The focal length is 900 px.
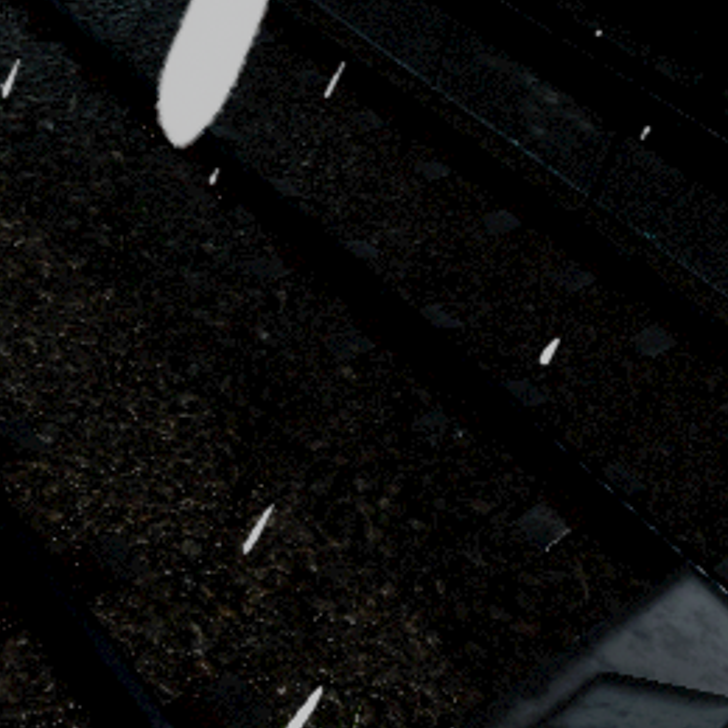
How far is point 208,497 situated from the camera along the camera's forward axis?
3.98m

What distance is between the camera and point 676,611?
1905 millimetres

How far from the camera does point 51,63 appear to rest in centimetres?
680

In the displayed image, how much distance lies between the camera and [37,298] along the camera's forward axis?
4810 mm

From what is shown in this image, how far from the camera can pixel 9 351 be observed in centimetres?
438

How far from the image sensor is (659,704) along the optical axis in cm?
153

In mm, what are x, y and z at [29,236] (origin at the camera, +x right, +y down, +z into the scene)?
(-1766, -670, 5281)

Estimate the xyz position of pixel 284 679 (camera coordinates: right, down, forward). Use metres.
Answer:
(-0.27, 1.16, 3.29)

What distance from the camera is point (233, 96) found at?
720 cm

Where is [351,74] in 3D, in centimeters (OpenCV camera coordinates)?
(-4, -245, 795)

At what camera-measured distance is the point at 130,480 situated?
391 cm

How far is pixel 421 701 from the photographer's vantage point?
3385mm
